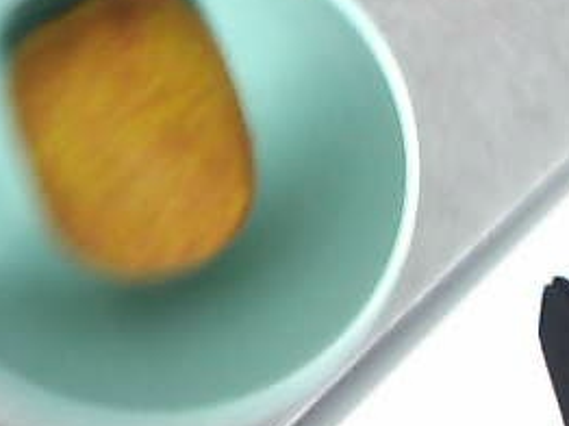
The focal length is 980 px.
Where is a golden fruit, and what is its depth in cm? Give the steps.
Pixel: (131, 129)
Edges: (84, 1), (184, 269)
Size in the image = √((184 - 84)² + (269 - 1)²) = 286 px
Actual size ≈ 7.0 cm
Depth = focal length × actual size / size in the image = 980 × 7.0 / 286 = 24.0 cm
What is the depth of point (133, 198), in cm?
23.0
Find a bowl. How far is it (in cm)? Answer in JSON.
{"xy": [342, 266], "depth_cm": 23.5}
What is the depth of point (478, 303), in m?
0.29
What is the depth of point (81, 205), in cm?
23.2
